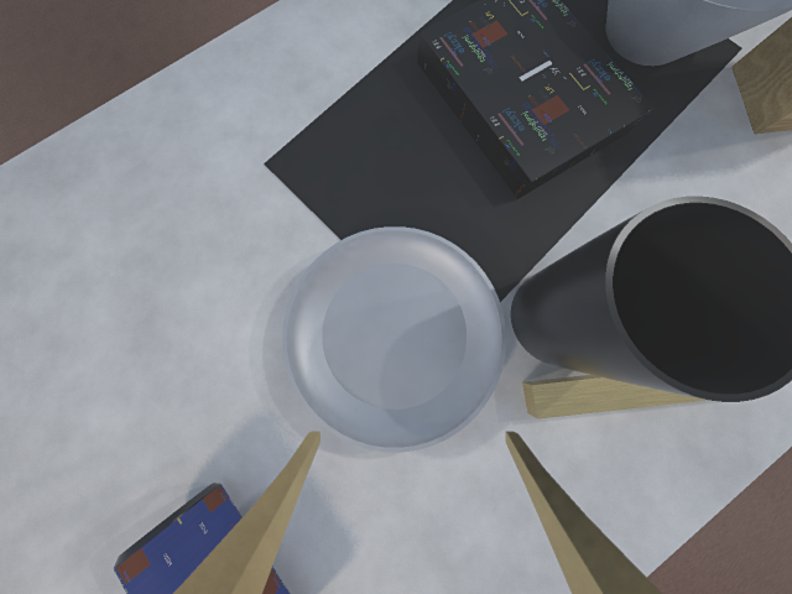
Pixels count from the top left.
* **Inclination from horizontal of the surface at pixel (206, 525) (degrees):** 64
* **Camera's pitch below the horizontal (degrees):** 81
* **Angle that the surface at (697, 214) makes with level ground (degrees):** 89
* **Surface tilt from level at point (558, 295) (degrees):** 88
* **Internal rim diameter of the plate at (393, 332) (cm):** 17
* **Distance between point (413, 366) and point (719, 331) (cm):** 19
